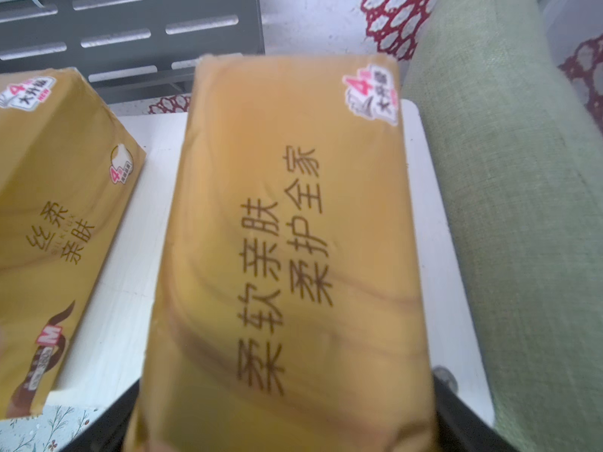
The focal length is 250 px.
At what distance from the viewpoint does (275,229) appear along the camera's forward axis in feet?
0.208

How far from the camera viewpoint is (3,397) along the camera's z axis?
103 mm

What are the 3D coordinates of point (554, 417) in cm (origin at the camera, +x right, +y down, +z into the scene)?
(9.7, 6.9, 10.5)

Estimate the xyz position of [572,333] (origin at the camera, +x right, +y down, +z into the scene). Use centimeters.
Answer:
(10.7, 4.0, 10.8)

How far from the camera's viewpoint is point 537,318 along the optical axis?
0.382 ft

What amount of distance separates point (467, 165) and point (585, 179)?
0.161ft

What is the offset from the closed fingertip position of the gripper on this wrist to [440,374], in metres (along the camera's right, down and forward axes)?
(0.071, 0.016, 0.029)

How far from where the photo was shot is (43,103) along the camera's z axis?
11.9 cm

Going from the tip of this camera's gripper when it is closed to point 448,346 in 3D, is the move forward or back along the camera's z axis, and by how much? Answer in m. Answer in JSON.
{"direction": "forward", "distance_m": 0.036}

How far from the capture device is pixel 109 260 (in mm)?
156

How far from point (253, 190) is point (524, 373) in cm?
13.5

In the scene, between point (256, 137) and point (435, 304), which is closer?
point (256, 137)

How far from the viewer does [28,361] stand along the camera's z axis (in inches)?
4.42

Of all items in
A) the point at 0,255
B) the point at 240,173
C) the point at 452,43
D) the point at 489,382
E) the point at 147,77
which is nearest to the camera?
the point at 240,173

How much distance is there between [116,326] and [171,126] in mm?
148

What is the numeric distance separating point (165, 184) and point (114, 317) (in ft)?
0.288

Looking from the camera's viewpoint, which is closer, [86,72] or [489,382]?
[489,382]

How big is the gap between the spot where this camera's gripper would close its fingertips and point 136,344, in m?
0.096

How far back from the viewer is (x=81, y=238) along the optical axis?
0.450 ft

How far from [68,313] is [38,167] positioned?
7.2 cm

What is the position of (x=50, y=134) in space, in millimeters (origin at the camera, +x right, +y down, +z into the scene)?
(-128, -43, 120)

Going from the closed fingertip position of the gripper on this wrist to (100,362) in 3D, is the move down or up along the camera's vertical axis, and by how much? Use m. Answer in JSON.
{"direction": "down", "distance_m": 0.020}

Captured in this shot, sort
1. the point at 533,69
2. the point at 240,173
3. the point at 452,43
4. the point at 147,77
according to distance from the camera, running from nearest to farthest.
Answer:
the point at 240,173
the point at 533,69
the point at 452,43
the point at 147,77

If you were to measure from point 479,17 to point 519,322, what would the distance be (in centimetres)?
19.4

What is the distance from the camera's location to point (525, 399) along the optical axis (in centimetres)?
11.2

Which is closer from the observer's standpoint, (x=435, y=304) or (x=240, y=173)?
(x=240, y=173)

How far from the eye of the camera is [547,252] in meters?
0.123
